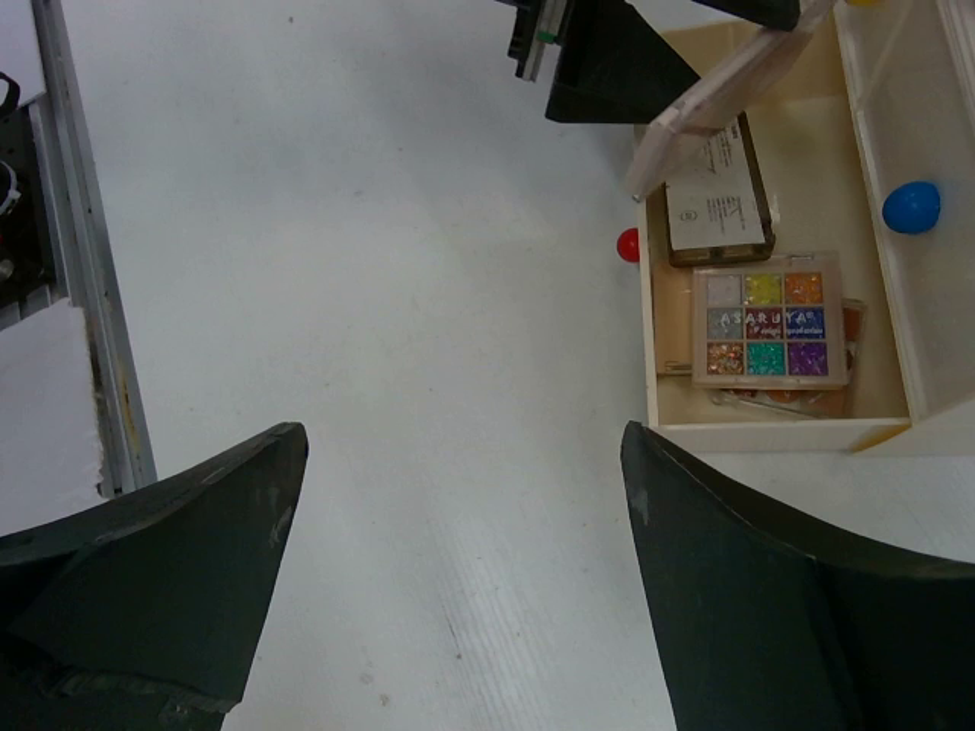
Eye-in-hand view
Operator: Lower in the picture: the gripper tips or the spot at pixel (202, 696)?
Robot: The spot at pixel (202, 696)
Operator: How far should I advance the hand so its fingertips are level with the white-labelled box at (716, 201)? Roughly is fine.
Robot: 20 cm
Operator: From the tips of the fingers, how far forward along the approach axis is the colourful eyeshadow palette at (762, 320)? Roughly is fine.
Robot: 13 cm
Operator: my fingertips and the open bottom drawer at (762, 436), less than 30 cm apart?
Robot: Yes
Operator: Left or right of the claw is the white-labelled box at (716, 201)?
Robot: Right
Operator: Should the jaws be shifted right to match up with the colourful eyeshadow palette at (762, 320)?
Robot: Yes
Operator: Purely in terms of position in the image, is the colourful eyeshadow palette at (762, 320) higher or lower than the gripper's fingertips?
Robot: Higher
